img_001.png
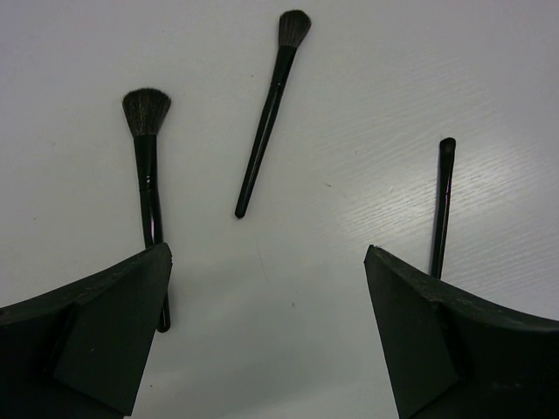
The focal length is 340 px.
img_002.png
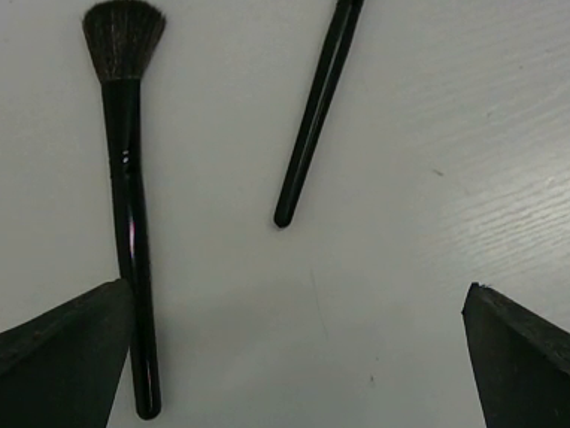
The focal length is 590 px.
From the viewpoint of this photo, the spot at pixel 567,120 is 242 mm away.
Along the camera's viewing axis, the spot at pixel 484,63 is 251 mm out.
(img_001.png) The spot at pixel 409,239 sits 251 mm from the camera.
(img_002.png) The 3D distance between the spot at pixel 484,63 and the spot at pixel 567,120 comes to 43 mm.
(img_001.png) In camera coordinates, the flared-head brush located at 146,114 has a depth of 268 mm.
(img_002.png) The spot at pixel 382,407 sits 243 mm from the camera.
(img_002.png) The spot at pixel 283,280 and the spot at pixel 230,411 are 61 mm apart.
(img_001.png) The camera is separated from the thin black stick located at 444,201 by 249 mm.
